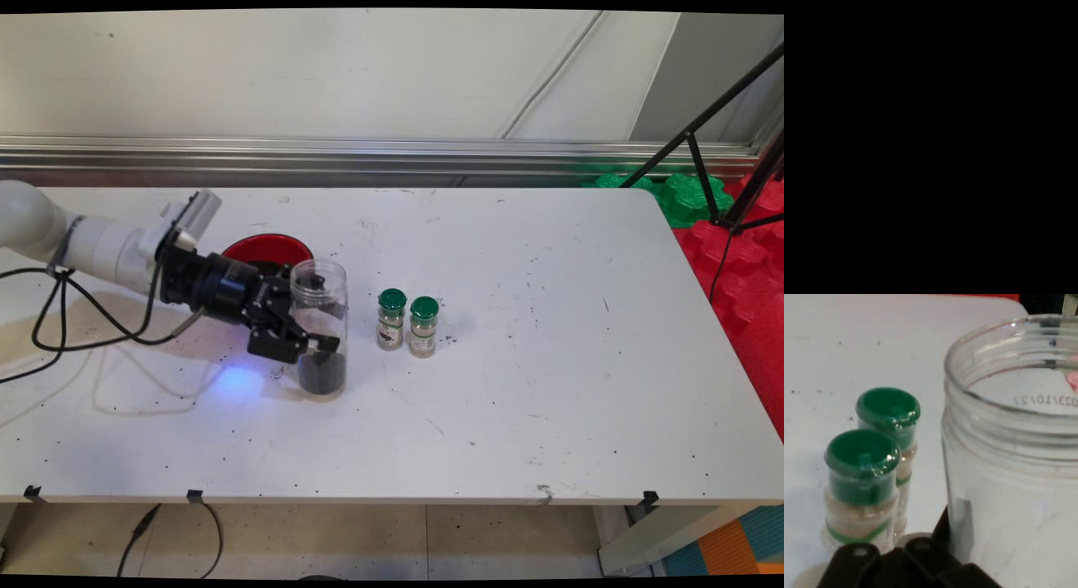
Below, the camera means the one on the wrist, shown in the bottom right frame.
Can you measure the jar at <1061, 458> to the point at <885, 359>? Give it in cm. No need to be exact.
45 centimeters
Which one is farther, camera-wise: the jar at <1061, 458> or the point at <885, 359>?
The point at <885, 359>
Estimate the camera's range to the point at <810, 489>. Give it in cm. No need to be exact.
37 centimeters
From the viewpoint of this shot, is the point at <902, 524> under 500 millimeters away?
Yes
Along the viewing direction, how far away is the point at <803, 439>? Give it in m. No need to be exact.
0.42 meters
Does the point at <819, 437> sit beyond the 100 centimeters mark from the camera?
No
